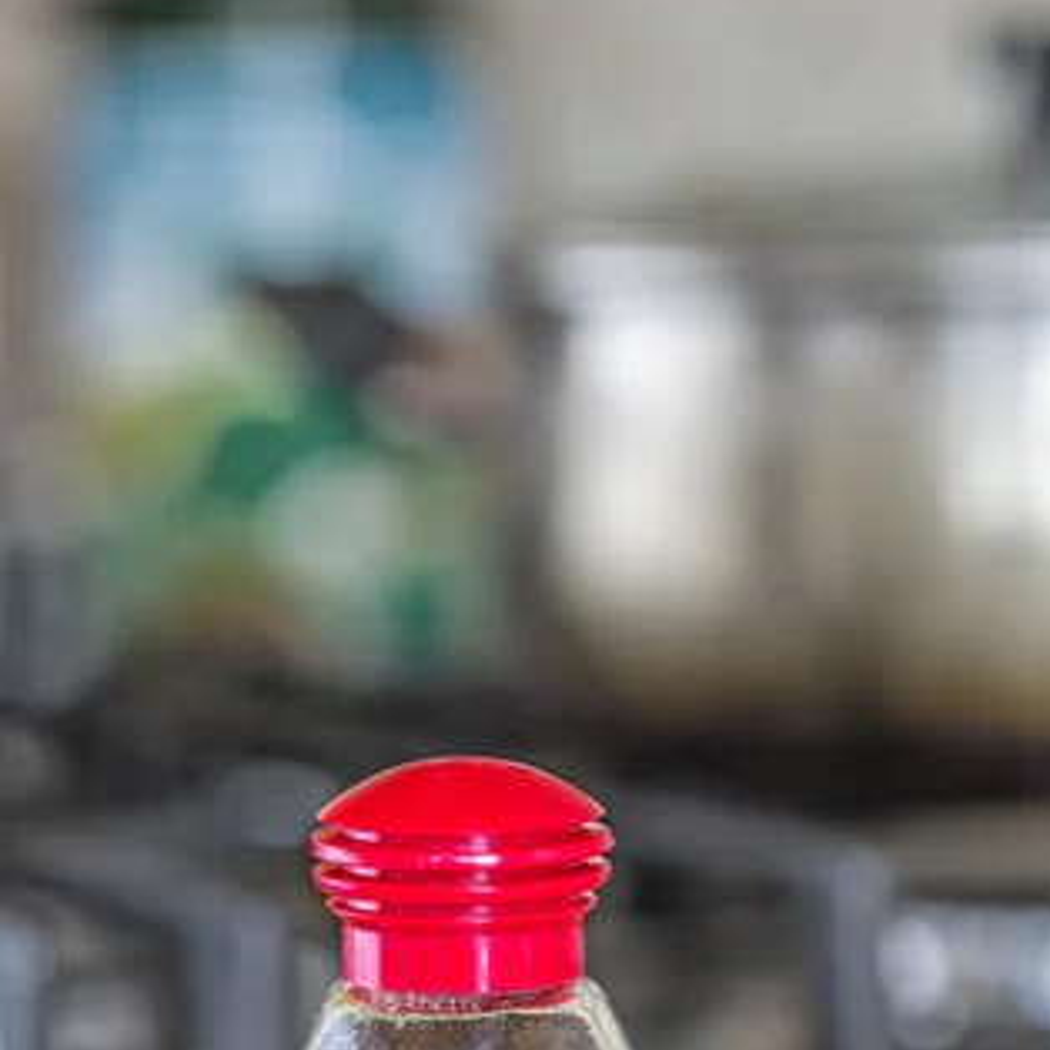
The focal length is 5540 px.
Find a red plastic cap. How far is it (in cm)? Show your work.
Pixel: (463, 877)
Edges: (316, 877), (606, 874)
Apparent size = sqrt((606 - 316)^2 + (877 - 874)^2) = 290 px
Real size ≈ 3.3 cm
Depth = focal length * real size / apparent size = 5540 * 3.3 / 290 = 63.0 cm
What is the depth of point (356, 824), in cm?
62.3
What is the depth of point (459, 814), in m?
0.620
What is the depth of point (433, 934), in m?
0.624
